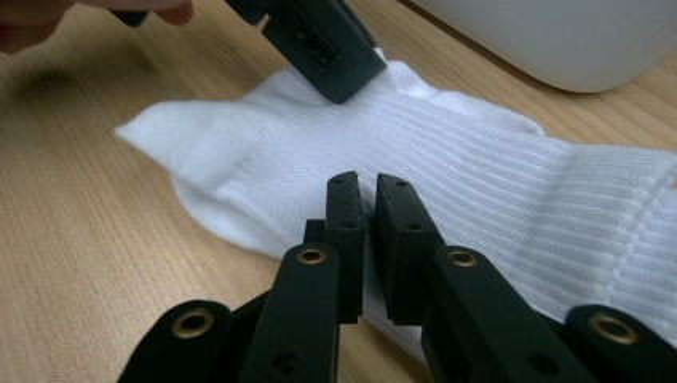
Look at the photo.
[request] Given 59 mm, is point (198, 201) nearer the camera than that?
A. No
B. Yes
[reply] A
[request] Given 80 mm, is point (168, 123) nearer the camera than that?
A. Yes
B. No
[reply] B
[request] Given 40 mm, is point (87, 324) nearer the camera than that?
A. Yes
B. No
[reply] B
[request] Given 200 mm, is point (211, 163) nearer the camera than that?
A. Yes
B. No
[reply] A
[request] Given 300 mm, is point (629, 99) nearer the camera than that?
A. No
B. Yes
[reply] B
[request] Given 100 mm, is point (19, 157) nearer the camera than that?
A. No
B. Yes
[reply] A
